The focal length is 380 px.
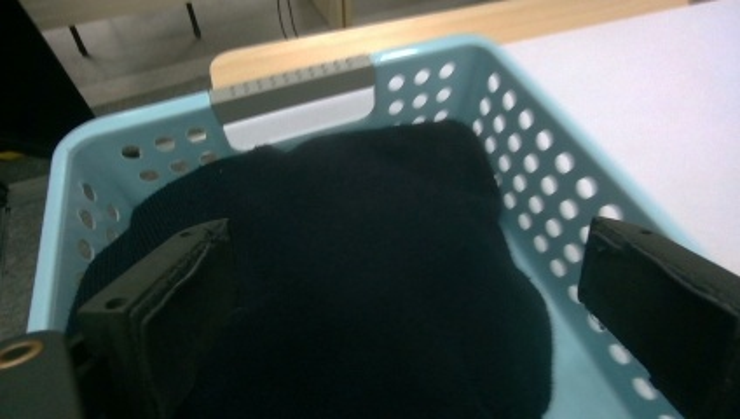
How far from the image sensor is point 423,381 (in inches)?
6.26

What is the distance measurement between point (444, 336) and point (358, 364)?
40 mm

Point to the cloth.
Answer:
[349, 262]

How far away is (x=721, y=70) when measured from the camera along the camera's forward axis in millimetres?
322

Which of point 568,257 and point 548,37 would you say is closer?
point 568,257

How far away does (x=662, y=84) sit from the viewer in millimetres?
310

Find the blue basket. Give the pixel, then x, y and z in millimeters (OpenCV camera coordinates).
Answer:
(540, 164), at (82, -21, 180)

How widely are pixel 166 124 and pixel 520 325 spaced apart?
0.609 ft

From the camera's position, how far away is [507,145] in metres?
0.199

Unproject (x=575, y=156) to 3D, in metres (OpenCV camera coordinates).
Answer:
(0.087, -0.022, 0.159)

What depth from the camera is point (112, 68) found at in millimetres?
1371

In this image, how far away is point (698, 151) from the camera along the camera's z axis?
0.877 ft

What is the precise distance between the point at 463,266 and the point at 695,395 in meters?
0.118

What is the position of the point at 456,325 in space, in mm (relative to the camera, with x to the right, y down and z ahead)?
(40, 54, 173)

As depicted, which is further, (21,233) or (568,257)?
(21,233)

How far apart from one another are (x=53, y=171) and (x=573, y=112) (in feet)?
1.054

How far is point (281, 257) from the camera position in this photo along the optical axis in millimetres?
185

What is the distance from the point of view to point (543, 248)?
7.66 inches
